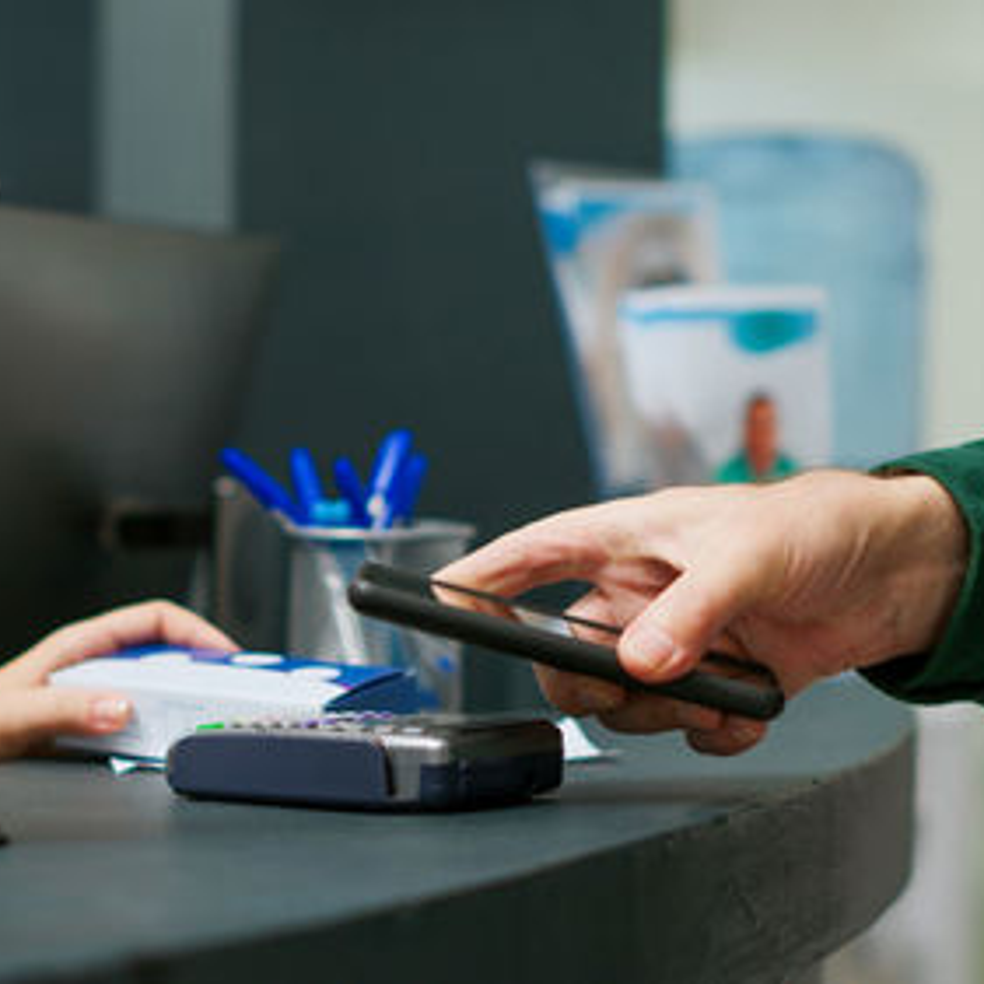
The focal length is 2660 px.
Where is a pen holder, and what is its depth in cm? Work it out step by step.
Position in the image: (358, 632)
Opposite edges: (278, 523), (460, 677)
Size in the image = sqrt((460 - 278)**2 + (677 - 523)**2) = 238 px
Real size ~ 11.2 cm
Depth = focal length * real size / size in the image = 2660 * 11.2 / 238 = 125.2 cm
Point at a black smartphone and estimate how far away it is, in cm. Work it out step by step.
Position in the image: (555, 639)
Opposite edges: (348, 586), (782, 705)
Size in the image = sqrt((782 - 348)**2 + (705 - 586)**2) = 450 px
Real size ~ 16.5 cm
Depth = focal length * real size / size in the image = 2660 * 16.5 / 450 = 97.5 cm
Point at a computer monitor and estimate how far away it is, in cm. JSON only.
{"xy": [40, 435], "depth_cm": 126.3}
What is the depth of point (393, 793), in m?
0.936
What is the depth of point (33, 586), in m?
1.277
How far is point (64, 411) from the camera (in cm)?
127.7
